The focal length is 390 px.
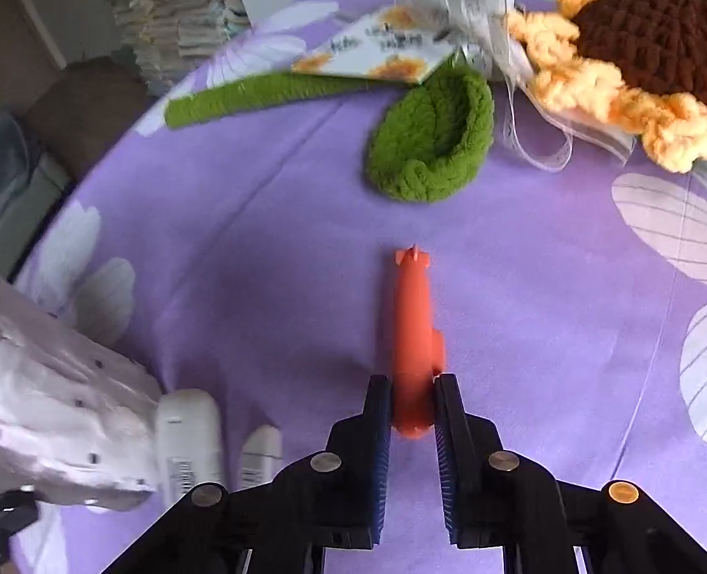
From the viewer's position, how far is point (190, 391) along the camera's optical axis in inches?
5.24

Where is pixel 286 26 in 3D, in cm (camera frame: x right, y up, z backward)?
(-7.0, 23.7, -30.0)

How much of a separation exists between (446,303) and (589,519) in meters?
0.096

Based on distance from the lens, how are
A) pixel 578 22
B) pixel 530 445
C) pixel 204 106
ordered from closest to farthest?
pixel 530 445 < pixel 578 22 < pixel 204 106

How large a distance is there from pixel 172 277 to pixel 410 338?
0.402 ft

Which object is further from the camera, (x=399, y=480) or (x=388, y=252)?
(x=388, y=252)

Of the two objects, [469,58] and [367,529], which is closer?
[367,529]

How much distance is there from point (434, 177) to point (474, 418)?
8.7cm

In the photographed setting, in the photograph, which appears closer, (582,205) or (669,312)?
(669,312)

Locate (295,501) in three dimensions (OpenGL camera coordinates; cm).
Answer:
(-1.2, -4.0, -6.6)

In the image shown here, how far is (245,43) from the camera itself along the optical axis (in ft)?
0.978

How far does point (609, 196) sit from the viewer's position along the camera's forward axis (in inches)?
5.85

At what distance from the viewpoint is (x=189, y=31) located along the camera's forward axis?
90.9cm

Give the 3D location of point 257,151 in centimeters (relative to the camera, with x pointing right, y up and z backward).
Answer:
(-5.7, 7.6, -21.1)

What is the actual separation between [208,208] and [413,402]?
147 mm

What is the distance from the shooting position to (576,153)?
163mm

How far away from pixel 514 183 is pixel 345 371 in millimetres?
110

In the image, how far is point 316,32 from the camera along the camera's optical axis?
27.9 centimetres

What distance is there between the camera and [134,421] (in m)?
0.124

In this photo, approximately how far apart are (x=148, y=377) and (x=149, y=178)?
141 millimetres

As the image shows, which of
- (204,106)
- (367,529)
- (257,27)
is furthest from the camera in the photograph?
(257,27)

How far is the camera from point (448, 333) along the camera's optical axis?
0.139 m

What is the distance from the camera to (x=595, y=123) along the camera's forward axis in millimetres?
133
